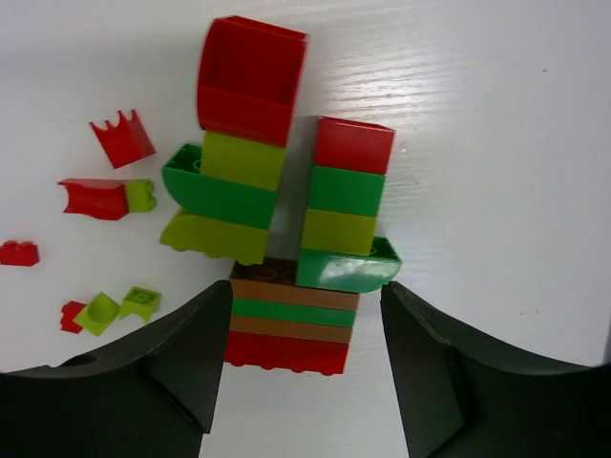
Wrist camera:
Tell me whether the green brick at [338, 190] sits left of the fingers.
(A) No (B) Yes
(A) No
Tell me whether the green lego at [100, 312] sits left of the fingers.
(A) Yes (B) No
(A) Yes
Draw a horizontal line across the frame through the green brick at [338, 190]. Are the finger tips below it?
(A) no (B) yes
(B) yes
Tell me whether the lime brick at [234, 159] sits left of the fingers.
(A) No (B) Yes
(B) Yes
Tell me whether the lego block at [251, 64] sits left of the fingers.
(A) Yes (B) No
(A) Yes
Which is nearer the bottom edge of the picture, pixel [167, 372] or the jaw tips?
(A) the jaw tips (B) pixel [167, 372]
(B) pixel [167, 372]
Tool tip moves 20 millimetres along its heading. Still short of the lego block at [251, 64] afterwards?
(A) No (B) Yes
(B) Yes
